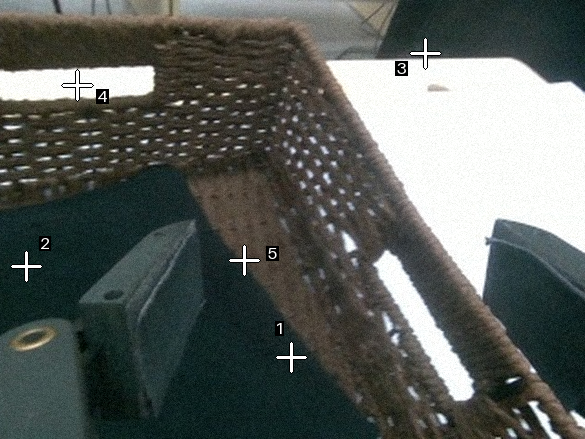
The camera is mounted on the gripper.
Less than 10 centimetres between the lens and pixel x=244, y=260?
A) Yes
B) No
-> B)
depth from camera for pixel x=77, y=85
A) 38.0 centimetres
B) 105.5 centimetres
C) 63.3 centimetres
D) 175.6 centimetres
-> A)
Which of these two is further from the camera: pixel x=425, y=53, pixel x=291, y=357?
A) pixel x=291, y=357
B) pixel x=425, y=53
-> B)
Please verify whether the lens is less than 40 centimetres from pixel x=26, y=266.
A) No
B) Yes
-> B)
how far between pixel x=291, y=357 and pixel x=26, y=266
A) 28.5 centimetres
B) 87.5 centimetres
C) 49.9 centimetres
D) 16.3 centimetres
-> D)
